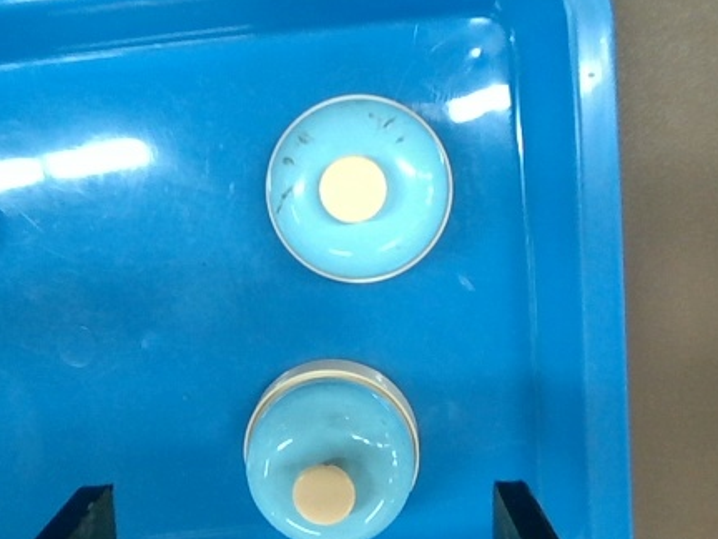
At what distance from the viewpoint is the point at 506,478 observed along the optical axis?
0.796 feet

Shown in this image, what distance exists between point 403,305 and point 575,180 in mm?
75

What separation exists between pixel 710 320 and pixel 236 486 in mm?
187

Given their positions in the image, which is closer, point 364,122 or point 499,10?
point 364,122

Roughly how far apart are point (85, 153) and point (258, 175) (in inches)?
2.56

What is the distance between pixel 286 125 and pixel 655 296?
0.147 m

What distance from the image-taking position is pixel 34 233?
23.8 centimetres

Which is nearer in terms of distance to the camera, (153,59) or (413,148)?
(413,148)

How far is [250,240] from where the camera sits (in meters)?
0.235

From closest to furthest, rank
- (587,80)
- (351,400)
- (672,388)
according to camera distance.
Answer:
(587,80) → (351,400) → (672,388)

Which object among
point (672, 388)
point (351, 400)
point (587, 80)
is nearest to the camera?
point (587, 80)

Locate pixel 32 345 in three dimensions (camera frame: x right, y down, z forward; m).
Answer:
(-0.126, 0.029, 0.244)

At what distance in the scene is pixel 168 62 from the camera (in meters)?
0.228

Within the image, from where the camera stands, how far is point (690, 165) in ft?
0.745

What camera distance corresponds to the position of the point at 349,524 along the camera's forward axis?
20.6 centimetres

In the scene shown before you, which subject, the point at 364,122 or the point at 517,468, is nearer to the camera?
the point at 364,122

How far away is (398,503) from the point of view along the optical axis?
0.703ft

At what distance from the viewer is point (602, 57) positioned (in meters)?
0.193

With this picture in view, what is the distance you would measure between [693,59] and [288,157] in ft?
0.476

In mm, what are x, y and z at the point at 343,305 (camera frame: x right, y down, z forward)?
(-6, 13, 237)

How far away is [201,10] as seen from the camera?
0.212 meters

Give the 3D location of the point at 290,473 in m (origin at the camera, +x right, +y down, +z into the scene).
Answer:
(-0.022, 0.065, 0.207)

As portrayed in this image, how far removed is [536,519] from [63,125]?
205 mm
